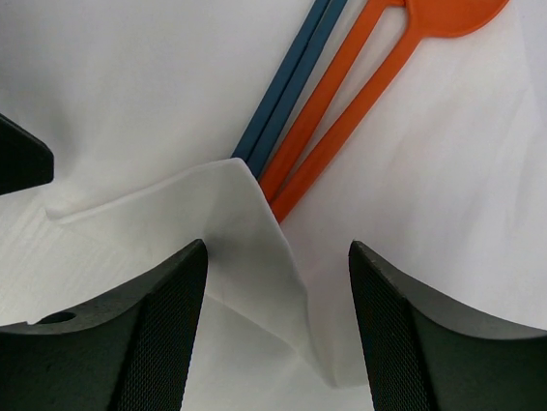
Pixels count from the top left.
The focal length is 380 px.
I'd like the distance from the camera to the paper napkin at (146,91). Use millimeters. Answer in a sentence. Relative to the camera, the paper napkin at (146,91) sits at a depth of 155 mm.
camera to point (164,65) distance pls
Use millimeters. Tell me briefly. The scene depth at point (164,65) is 154 mm.
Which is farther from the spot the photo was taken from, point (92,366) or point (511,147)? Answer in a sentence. Measured from the camera, the farther of point (92,366) and point (511,147) is point (511,147).
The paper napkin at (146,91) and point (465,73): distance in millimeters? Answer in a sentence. From the paper napkin at (146,91) to point (465,73) it is 131 mm.
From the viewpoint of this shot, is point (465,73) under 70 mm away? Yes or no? No
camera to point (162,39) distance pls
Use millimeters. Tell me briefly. The depth of point (162,39) is 153 mm.
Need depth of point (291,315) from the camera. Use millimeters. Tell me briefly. From the lens, point (291,315) is about 160 mm away.
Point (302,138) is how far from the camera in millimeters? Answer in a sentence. Relative to the camera, point (302,138) sits at a depth of 151 mm.
